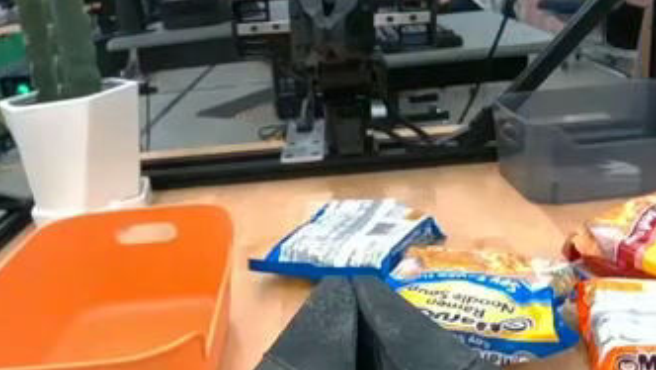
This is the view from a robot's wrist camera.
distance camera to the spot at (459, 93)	115 cm.
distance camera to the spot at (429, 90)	114 cm.
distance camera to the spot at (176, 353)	30 cm.
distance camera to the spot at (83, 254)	47 cm.
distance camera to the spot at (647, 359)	32 cm.
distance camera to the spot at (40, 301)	43 cm.
